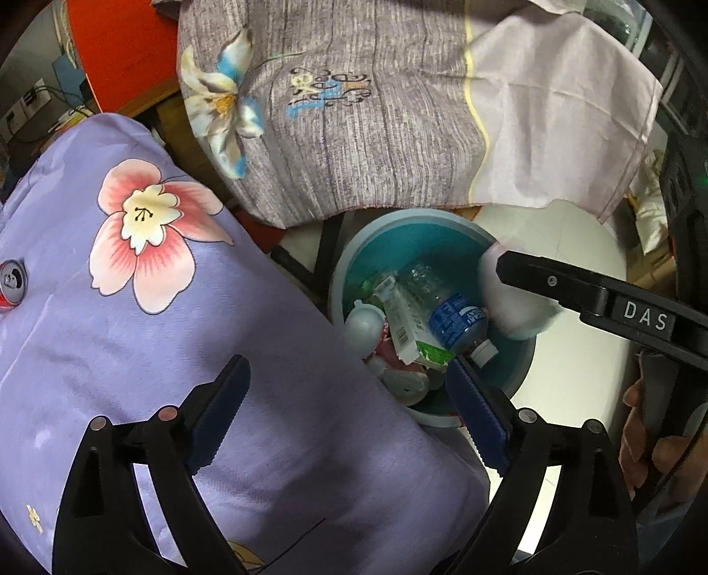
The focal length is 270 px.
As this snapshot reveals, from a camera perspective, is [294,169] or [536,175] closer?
[294,169]

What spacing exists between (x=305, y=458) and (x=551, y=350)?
890 millimetres

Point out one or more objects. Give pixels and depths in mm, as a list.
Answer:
- teal trash bin (425,229): 307 mm
- blue label (456,318): 292 mm
- carton (405,325): 330 mm
- purple flowered cloth (133,309): 152 mm

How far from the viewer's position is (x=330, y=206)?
31.6 centimetres

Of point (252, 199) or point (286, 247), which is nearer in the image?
point (252, 199)

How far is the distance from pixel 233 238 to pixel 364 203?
0.145 metres

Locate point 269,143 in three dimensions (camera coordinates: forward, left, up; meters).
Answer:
(0.377, 0.122, 0.227)

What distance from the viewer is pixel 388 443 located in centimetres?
13.9

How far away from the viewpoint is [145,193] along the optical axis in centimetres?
16.9

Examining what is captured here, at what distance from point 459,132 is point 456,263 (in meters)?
0.192

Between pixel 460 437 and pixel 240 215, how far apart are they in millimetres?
643

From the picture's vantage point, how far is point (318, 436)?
134 millimetres

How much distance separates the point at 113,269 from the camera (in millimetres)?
160

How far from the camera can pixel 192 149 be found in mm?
395

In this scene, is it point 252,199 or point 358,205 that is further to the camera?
point 252,199

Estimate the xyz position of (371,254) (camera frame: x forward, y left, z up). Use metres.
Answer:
(0.300, -0.027, 0.036)

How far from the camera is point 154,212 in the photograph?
16.6 cm

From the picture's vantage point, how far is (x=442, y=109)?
31.2 cm
